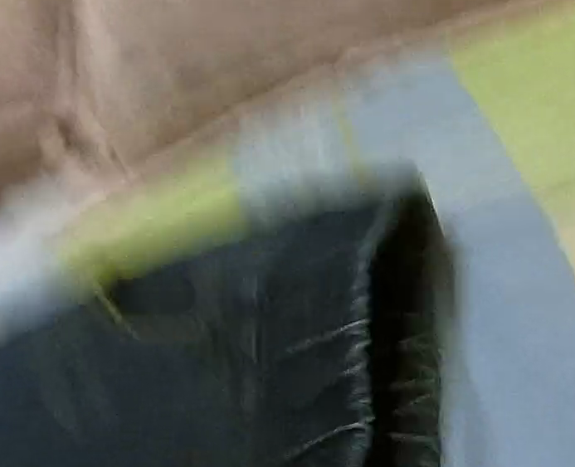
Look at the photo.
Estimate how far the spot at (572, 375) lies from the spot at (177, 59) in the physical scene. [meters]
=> 0.363 meters.
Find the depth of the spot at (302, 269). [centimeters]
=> 24.0 centimeters.
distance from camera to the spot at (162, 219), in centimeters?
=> 39.3 centimeters.
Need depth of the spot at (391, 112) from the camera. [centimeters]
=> 35.0 centimeters.
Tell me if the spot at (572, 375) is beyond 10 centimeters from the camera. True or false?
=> True.
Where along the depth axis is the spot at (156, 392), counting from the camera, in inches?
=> 9.2 inches.
